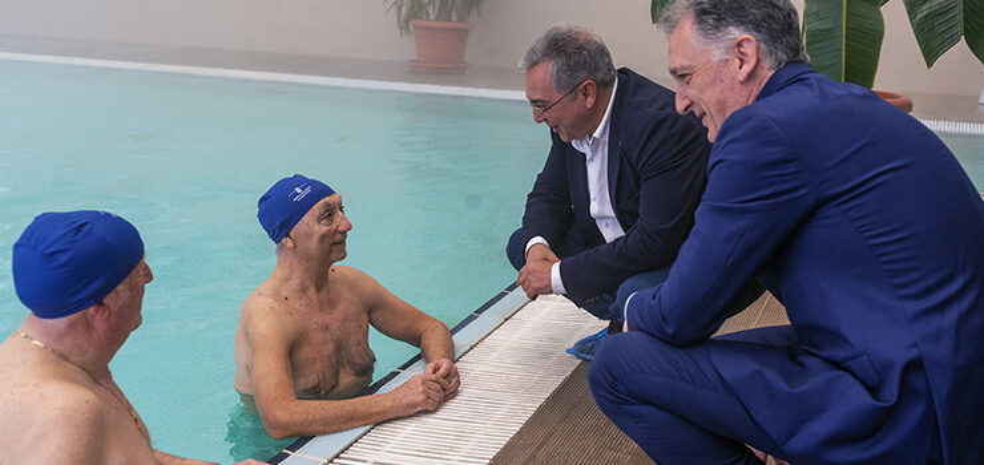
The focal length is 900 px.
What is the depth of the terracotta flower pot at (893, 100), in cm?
518.8
